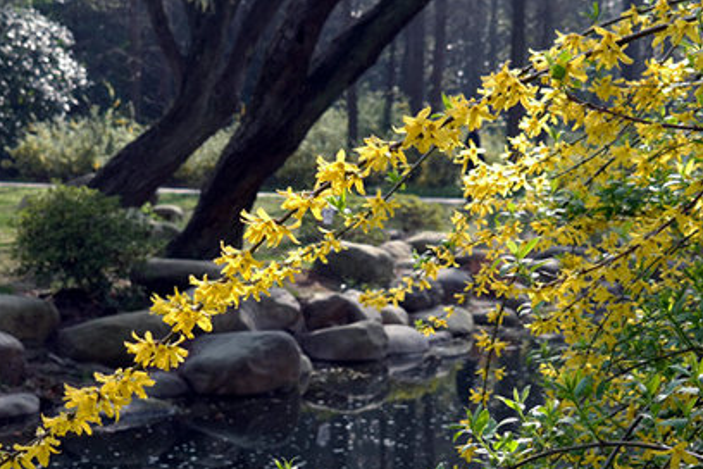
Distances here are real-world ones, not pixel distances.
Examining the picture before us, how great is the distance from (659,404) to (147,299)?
894 cm

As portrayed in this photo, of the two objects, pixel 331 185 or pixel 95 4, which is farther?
pixel 95 4

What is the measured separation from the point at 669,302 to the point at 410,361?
9104 mm

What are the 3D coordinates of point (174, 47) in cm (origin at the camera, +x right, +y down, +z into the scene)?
(-198, -209, 1320)

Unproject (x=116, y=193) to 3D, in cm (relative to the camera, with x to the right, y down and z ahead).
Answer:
(-263, -46, 1312)

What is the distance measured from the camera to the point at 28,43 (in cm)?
2313

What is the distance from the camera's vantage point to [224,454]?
26.6ft

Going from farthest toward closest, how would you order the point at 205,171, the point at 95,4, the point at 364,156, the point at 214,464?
the point at 95,4, the point at 205,171, the point at 214,464, the point at 364,156

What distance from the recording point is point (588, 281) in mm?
2821

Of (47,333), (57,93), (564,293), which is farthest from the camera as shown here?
(57,93)

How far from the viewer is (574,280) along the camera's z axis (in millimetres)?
2730

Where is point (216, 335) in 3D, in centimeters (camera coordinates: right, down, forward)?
(-121, 90, 1052)

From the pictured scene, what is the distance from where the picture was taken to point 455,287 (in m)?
14.1

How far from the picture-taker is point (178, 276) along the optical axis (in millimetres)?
10962

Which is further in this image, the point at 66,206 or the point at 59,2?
the point at 59,2

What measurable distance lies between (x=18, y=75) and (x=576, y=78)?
2182 cm

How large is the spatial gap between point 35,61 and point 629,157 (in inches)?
870

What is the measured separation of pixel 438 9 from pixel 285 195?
87.5 feet

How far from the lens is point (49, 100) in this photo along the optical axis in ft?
76.0

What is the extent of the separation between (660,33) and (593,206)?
53cm

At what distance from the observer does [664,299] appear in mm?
2766

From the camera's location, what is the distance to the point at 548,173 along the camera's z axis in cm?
300

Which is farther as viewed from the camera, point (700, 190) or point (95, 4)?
point (95, 4)
